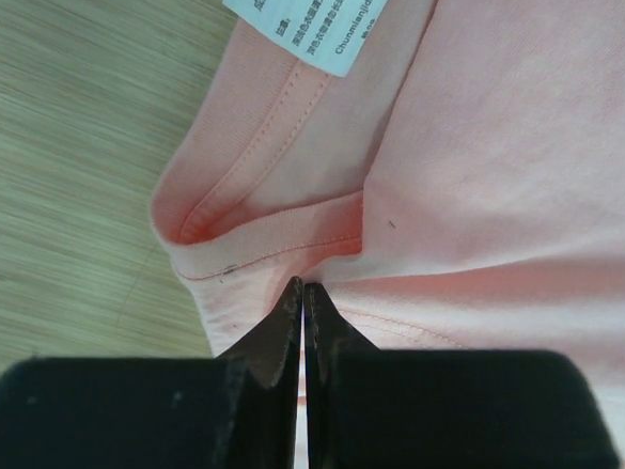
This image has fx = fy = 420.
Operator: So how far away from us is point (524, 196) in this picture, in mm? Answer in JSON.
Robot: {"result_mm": 133}
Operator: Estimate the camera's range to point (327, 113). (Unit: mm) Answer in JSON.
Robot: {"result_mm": 120}
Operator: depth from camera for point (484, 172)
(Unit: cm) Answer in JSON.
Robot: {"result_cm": 12.8}
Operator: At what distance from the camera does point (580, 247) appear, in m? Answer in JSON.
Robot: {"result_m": 0.148}
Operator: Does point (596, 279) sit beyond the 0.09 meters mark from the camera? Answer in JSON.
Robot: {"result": true}
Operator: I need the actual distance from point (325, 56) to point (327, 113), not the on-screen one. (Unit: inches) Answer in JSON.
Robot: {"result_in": 0.7}
